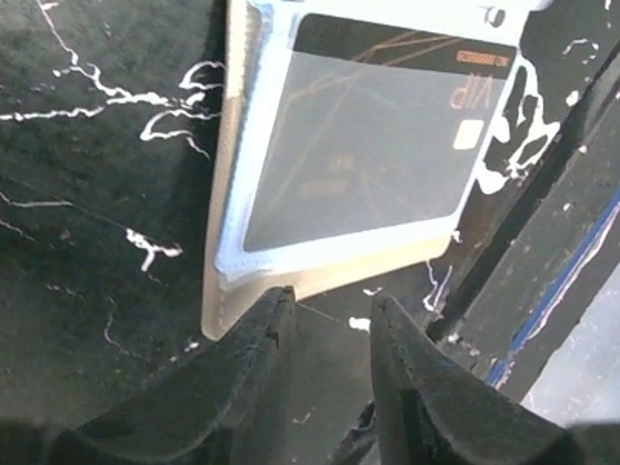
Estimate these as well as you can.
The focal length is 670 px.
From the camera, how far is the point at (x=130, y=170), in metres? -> about 0.14 m
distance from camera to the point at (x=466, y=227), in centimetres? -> about 24 cm
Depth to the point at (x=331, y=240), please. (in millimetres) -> about 179 mm
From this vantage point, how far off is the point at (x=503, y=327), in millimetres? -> about 309 mm
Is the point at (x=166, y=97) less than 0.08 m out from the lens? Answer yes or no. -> no
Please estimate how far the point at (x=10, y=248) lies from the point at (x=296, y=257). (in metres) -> about 0.07 m
